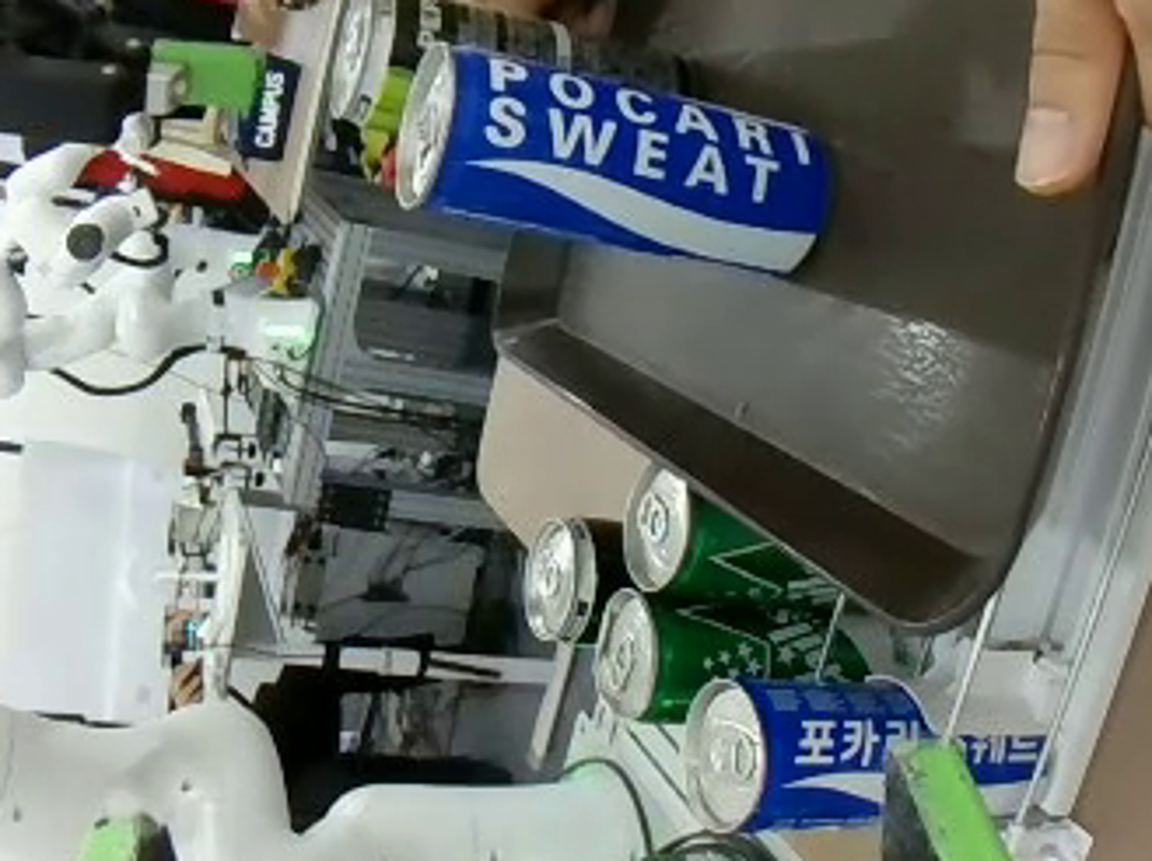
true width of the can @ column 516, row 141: 0.050 m.
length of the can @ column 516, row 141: 0.141 m.
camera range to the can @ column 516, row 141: 0.371 m.
